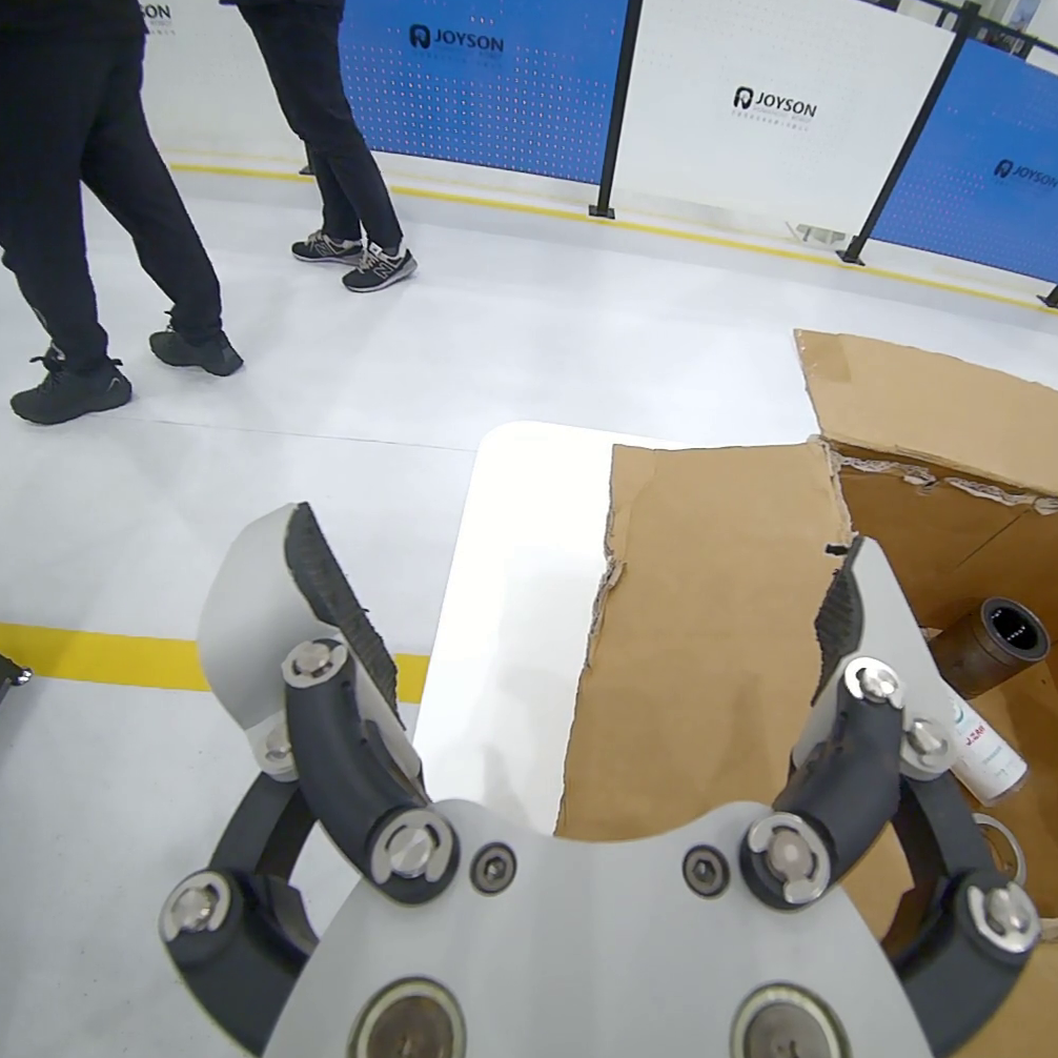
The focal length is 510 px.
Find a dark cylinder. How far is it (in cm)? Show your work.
Position in the image: (997, 639)
Edges: (972, 612), (1008, 679)
Size in the image = √((1008 − 972)² + (679 − 612)²) = 76 px
Real size ≈ 5.1 cm
Depth = focal length × real size ÷ size in the image = 510 × 5.1 ÷ 76 = 34.2 cm
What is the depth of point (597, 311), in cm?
193.4
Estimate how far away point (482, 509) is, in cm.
41.1
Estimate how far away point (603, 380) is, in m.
1.661
